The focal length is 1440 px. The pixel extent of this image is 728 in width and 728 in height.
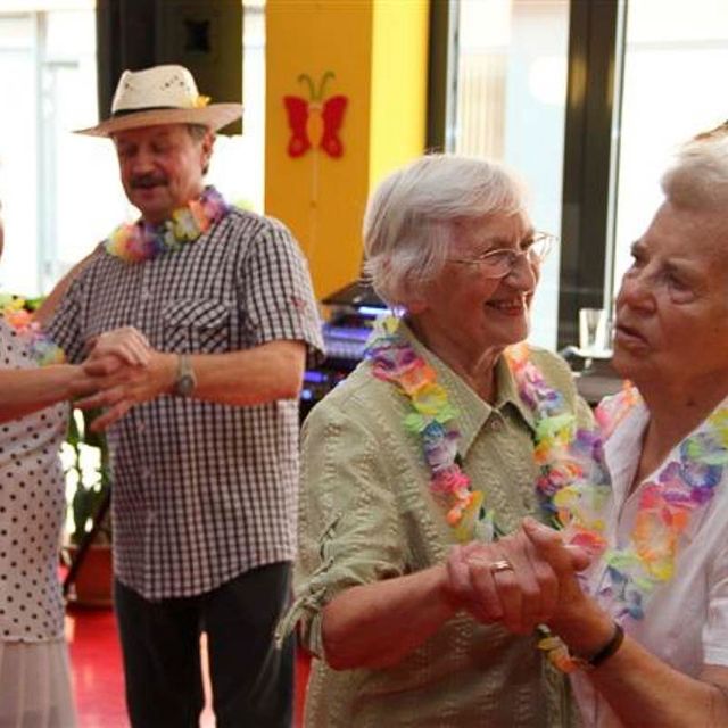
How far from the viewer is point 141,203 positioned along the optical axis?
10.7 ft

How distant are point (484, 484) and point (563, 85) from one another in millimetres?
3922

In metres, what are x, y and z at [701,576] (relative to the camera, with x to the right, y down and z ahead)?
(0.38, 0.24, 1.63)

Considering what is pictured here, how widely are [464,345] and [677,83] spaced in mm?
3809

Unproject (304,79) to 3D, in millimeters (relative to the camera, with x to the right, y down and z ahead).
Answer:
(-229, -1094, 5527)

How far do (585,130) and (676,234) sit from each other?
399 cm

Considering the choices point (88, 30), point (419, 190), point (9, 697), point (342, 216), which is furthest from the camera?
point (88, 30)

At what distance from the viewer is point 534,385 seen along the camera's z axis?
2102 mm

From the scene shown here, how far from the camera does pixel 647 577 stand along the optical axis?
166 centimetres

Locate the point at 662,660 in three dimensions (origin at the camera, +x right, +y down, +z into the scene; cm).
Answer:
(34, 34, 164)

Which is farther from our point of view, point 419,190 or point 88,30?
point 88,30

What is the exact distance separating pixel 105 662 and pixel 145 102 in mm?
2369

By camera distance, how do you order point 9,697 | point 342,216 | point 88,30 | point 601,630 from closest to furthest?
point 601,630 → point 9,697 → point 342,216 → point 88,30

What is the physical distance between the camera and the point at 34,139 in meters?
8.06

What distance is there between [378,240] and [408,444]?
310 mm

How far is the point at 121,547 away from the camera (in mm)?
3174

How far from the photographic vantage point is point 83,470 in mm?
5660

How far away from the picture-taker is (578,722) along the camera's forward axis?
1.92 meters

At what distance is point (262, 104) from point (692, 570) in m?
4.87

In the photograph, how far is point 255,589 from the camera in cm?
308

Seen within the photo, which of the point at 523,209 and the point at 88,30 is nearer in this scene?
the point at 523,209

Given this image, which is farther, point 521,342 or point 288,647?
point 288,647

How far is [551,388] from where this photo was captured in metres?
2.13
